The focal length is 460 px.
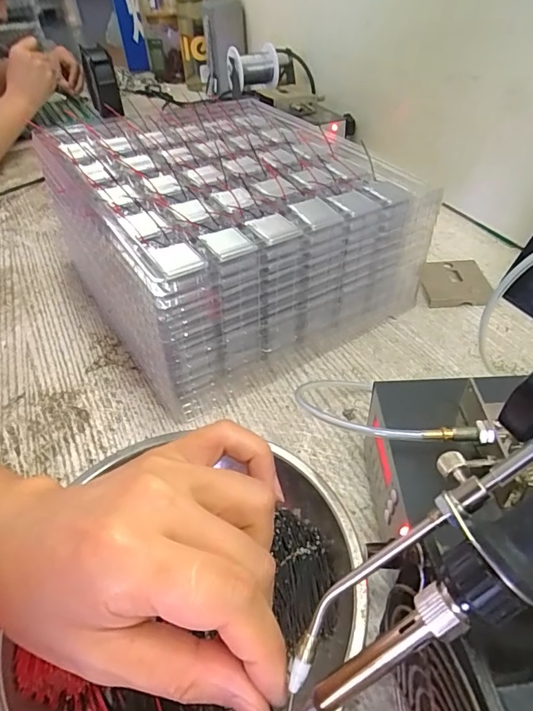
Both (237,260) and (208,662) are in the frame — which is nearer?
(208,662)

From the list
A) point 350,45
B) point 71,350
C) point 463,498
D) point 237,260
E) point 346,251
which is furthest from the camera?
point 350,45

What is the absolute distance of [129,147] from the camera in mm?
441

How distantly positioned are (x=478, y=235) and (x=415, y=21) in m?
0.284

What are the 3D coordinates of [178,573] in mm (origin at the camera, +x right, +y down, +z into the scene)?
(-27, 65, 137)

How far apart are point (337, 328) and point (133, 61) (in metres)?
1.179

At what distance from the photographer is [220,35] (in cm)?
87.8

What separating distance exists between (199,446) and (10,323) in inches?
14.43

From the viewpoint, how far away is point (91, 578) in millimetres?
138

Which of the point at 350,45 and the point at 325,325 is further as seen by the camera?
the point at 350,45

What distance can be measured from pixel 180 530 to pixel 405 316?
341mm

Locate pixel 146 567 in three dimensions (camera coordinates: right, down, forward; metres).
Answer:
(-0.036, 0.063, 0.137)

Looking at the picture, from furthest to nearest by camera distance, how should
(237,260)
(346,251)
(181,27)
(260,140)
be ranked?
(181,27)
(260,140)
(346,251)
(237,260)

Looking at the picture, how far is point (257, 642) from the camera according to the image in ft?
0.454

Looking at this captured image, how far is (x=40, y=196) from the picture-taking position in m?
0.675

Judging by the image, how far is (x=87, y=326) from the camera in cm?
45.0

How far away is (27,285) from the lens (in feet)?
1.671

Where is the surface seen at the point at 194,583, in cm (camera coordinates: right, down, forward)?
(-2.1, 6.8, 13.7)

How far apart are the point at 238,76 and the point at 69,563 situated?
2.507 ft

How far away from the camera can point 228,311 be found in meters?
0.345

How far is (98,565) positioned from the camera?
138mm

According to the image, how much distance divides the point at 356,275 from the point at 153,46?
1.014 m

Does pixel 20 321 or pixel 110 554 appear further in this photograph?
pixel 20 321
